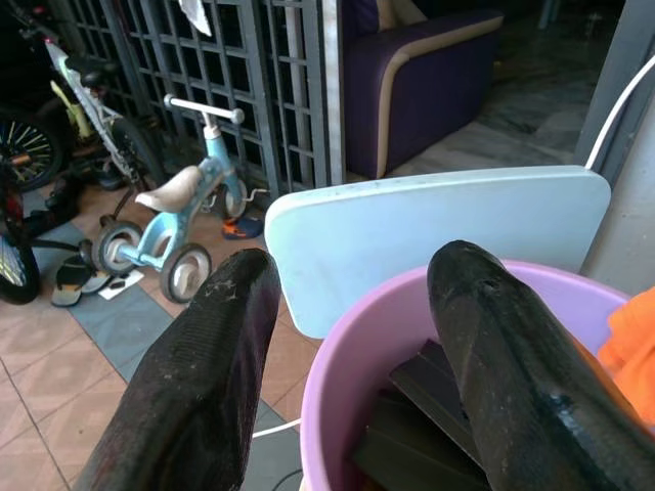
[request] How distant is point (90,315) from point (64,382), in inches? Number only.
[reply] 7.7
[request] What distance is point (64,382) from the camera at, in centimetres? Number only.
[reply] 96.9
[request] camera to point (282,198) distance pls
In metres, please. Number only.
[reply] 0.424
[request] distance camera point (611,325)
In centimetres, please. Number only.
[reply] 35.4
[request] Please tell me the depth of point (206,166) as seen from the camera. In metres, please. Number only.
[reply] 1.229
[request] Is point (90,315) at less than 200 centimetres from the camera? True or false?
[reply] true
